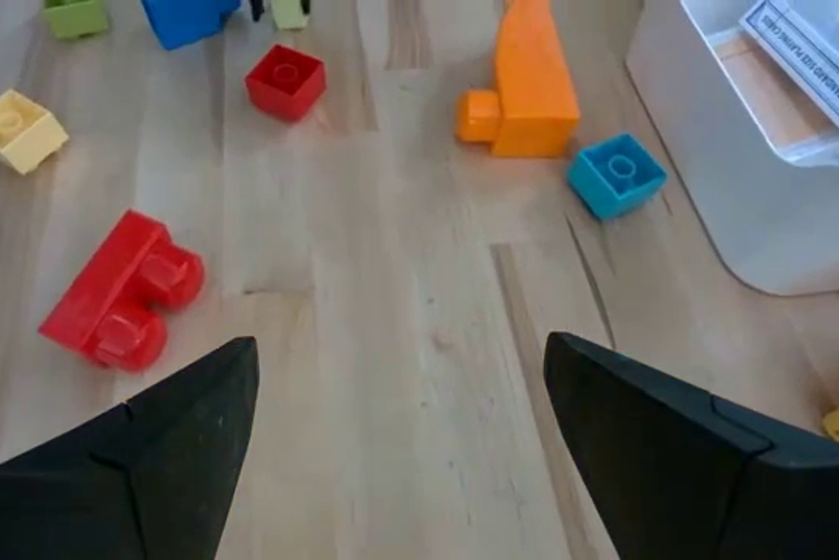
If this photo were rotated 180 degrees, would the yellow brick at <14, 126> end up right of centre?
=> Yes
If you listed the objects in the order a Hebrew reader scans a line, which comes first, the yellow brick at <14, 126> or the red plastic building block at <142, 273>?
=> The red plastic building block
In a per-half count of items, which half's total, left or right, does the red plastic building block at <142, 273> not add to?
=> Right
